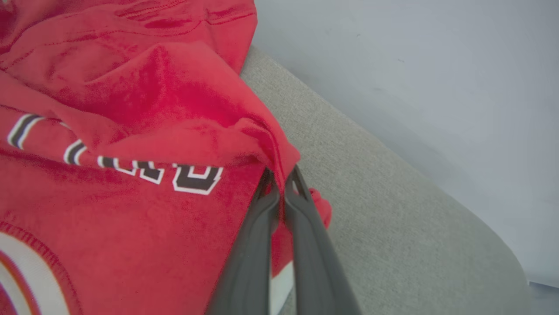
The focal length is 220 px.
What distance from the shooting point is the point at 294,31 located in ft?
1.107

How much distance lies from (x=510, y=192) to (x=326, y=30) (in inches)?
18.03

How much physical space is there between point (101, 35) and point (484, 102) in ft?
1.451

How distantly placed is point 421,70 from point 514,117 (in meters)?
0.143

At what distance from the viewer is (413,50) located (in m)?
0.273

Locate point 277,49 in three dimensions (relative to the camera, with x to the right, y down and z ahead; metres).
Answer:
(-0.003, -0.188, 0.381)

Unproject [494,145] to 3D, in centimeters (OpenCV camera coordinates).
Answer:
(34.4, -1.5, 32.5)

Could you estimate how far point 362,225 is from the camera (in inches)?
8.34

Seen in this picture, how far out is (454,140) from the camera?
358 mm

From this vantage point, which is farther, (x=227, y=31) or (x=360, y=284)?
(x=227, y=31)

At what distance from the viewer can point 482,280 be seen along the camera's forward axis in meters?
0.268

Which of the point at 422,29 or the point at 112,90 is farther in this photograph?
the point at 422,29

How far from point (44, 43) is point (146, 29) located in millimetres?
74

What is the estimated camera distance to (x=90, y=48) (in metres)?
0.160

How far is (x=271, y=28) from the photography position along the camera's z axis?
0.352 m

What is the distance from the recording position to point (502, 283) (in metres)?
0.291

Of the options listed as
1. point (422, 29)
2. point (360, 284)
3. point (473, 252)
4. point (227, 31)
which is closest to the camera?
point (360, 284)

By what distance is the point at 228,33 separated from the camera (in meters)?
0.222

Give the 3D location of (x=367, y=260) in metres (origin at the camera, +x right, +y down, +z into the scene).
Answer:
(0.086, 0.102, 0.203)

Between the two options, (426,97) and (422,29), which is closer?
(422,29)

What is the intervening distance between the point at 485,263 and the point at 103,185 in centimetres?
44.8

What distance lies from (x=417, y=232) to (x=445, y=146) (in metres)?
0.225

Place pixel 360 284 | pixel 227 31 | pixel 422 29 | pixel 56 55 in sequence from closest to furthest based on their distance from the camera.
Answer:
pixel 56 55 < pixel 360 284 < pixel 227 31 < pixel 422 29
